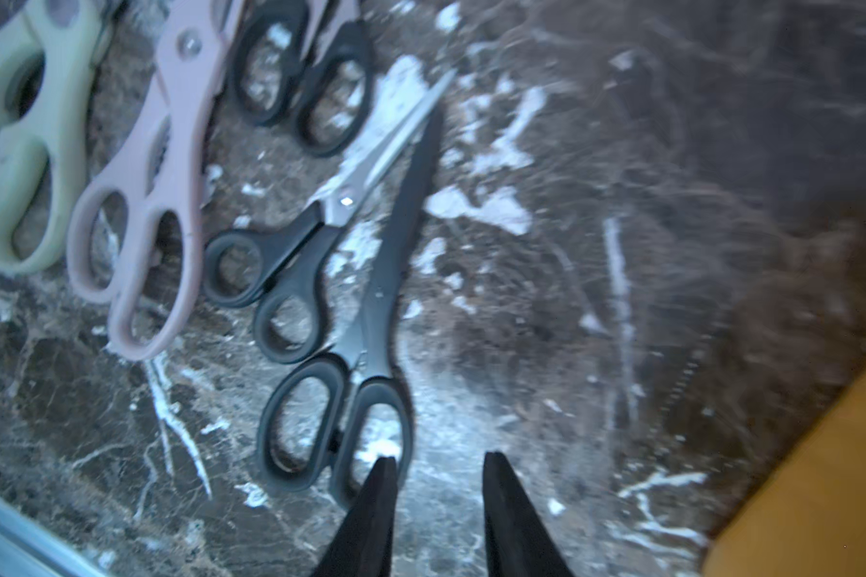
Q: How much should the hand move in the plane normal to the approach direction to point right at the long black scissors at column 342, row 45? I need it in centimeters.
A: You'd move 3.9 centimeters left and 11.2 centimeters up.
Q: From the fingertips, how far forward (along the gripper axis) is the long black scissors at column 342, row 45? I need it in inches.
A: Approximately 3.8 inches.
